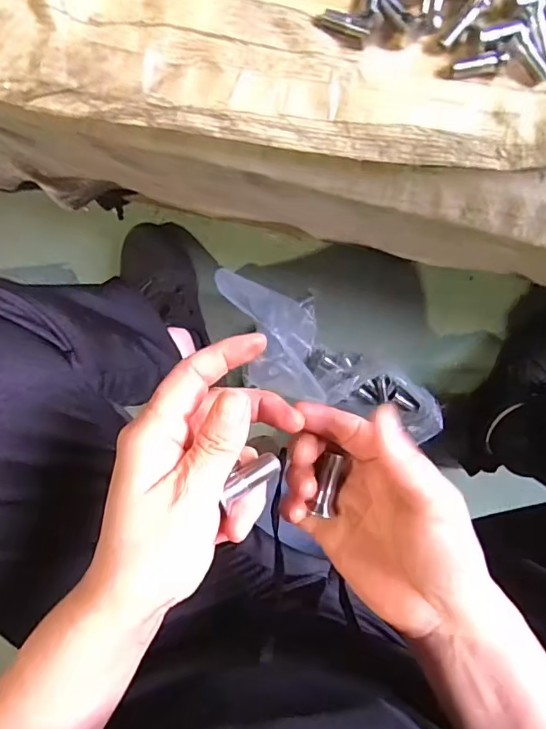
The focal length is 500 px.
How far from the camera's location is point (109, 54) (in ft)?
1.108

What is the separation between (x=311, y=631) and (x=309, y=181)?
31.9cm

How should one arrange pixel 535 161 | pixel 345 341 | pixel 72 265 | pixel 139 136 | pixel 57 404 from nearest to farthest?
pixel 57 404 < pixel 535 161 < pixel 139 136 < pixel 72 265 < pixel 345 341

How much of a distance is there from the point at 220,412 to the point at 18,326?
0.155 m

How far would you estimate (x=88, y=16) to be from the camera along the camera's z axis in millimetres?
338

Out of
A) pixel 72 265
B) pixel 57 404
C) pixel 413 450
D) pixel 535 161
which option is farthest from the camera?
pixel 72 265

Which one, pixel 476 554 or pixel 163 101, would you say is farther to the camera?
pixel 163 101

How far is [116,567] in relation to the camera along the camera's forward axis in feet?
0.685

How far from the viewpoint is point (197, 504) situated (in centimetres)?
21.7

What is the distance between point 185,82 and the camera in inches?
13.54

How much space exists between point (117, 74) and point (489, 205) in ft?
0.909

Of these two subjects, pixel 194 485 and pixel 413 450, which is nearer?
pixel 194 485

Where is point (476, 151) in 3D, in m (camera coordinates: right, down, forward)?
(0.135, -0.142, 0.335)

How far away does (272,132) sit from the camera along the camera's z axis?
0.343 meters

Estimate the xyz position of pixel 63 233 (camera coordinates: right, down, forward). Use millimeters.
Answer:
(-276, -172, 663)

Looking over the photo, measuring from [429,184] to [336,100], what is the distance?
0.285 feet

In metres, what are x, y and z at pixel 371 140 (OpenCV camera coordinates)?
(0.066, -0.151, 0.340)

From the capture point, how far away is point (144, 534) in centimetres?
20.8

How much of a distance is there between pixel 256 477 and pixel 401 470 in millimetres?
69

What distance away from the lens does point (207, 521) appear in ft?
0.735

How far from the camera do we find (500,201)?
36.5 centimetres

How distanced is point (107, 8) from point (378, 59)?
0.187 meters
